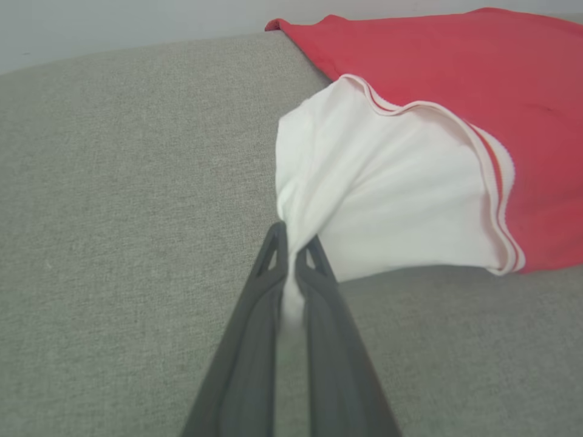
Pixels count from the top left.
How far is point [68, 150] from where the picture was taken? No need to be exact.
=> Approximately 238 mm
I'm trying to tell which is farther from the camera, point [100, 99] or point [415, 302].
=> Point [100, 99]
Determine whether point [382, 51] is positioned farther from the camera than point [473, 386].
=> Yes
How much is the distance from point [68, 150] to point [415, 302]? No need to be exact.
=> Approximately 278 mm
